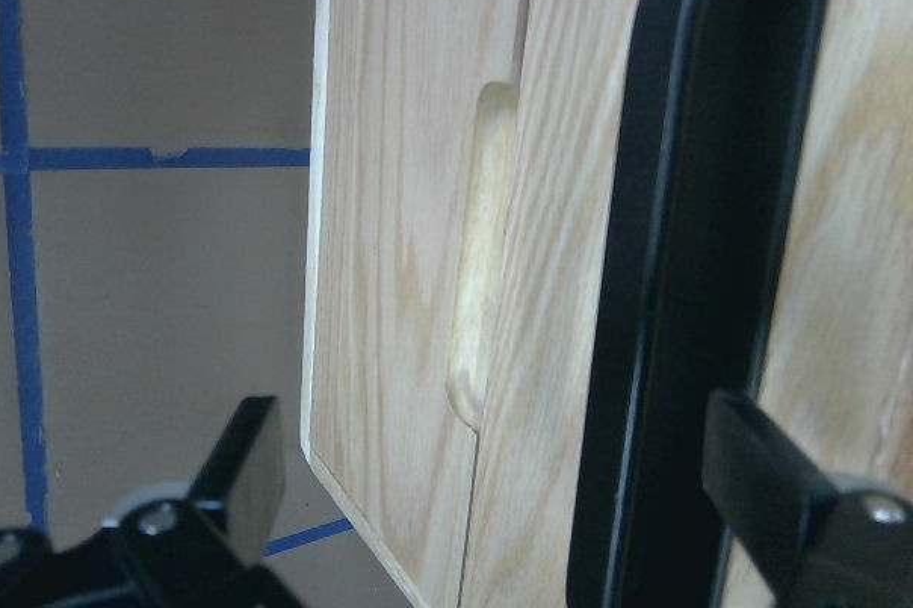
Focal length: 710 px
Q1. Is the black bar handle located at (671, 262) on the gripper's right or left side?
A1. right

